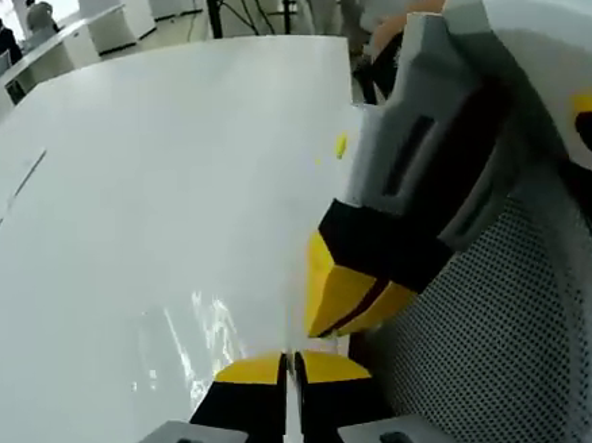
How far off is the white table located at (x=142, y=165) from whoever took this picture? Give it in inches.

About 13.7 inches

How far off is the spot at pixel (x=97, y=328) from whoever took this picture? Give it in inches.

About 8.6 inches

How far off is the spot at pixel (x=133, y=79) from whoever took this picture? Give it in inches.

About 21.1 inches

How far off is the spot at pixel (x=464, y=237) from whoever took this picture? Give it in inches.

About 4.1 inches

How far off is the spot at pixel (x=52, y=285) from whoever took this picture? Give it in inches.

About 9.6 inches

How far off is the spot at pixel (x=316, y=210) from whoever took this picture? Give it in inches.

About 11.7 inches

